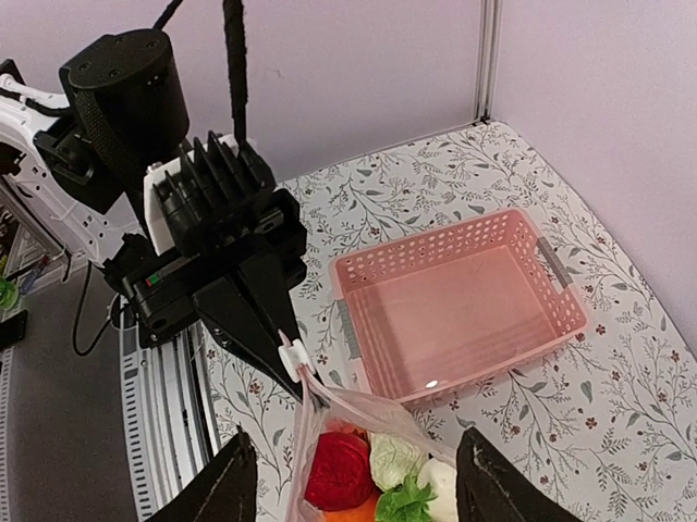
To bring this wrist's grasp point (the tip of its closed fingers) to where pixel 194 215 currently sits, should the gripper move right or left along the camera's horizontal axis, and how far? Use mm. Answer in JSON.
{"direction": "left", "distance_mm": 45}

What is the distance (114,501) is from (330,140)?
0.763m

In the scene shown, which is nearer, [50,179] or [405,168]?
[50,179]

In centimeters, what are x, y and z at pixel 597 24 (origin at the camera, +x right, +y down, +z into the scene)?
(37.5, -35.7, 39.7)

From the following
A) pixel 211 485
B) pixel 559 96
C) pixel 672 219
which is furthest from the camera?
pixel 559 96

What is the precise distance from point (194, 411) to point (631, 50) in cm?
81.5

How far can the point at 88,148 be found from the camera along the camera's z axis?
0.197m

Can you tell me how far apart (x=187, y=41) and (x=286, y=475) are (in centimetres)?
65.2

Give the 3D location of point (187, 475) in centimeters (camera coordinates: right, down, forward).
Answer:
(-22.1, 29.4, 41.3)

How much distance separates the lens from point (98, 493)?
394 mm

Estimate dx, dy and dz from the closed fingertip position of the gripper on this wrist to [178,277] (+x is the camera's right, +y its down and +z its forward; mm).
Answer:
(-81, -44, 66)

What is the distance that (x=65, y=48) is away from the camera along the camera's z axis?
39.9 cm

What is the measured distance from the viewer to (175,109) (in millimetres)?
170

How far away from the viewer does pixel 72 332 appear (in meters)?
0.570

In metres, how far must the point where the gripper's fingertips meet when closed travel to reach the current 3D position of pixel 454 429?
0.384

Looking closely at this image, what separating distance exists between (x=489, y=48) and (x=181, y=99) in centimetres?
71.6

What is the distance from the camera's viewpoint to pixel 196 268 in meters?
0.163

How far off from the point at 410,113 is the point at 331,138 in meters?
0.180

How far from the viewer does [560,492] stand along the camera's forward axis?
345 millimetres

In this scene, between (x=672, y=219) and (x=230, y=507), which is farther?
(x=672, y=219)

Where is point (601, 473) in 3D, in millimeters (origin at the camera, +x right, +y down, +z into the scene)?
(321, 274, 344)

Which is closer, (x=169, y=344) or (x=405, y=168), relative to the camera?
(x=169, y=344)

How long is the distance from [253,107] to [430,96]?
1.226ft

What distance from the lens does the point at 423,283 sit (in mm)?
544

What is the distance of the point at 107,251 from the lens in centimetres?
44.3

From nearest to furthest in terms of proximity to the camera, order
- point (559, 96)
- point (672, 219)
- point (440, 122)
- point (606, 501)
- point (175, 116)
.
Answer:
point (175, 116)
point (606, 501)
point (672, 219)
point (559, 96)
point (440, 122)

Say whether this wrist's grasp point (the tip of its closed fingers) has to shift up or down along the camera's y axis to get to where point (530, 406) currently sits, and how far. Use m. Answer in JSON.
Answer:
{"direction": "down", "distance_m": 0.138}
